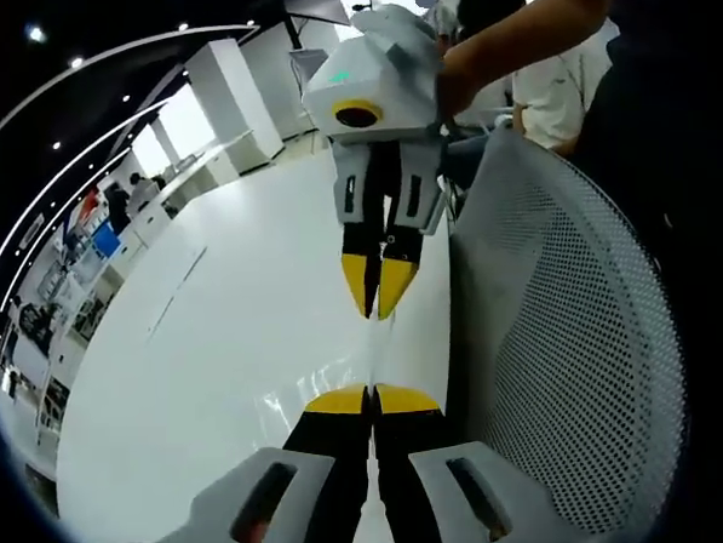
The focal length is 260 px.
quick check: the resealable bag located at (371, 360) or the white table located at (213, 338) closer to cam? The resealable bag is nearer.
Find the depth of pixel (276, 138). 3.843 meters from the camera.
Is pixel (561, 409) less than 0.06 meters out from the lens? nope
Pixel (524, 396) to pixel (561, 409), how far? approx 0.037 meters
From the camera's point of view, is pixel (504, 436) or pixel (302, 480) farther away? Pixel (504, 436) is farther.
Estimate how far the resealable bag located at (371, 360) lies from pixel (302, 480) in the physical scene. I'd say 0.213 meters.
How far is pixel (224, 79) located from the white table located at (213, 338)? Around 4.164 meters.
